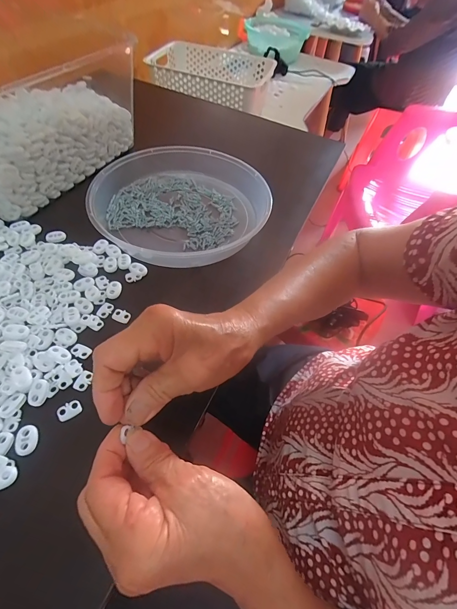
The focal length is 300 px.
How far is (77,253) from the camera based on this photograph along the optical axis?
1.130 ft

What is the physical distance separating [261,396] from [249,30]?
4.513 feet

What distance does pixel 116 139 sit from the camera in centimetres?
47.3

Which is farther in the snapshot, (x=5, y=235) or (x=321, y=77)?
(x=321, y=77)

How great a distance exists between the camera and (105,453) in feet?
0.589

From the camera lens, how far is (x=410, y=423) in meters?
0.203

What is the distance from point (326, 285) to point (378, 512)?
180 mm

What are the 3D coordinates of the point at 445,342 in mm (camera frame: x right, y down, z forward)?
(163, 28, 222)

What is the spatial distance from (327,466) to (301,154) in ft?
1.714

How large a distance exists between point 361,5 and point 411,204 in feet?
4.631

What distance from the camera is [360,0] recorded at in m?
1.663

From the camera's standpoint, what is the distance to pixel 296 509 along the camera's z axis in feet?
0.926

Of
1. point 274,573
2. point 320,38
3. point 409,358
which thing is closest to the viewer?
point 274,573

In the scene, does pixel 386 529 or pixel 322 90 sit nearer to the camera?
pixel 386 529

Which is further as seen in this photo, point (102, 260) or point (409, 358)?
point (102, 260)

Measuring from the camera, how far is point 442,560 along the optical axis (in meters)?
0.162

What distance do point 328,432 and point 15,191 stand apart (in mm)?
450

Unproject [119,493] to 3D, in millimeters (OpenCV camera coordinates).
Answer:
(-59, 101, 159)

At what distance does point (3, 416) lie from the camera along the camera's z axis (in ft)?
0.808

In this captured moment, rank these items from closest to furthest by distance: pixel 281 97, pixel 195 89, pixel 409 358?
pixel 409 358, pixel 195 89, pixel 281 97

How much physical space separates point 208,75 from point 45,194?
773 millimetres

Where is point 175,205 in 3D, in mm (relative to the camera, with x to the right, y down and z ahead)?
(-77, -143, 430)

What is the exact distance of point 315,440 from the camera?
0.294 metres
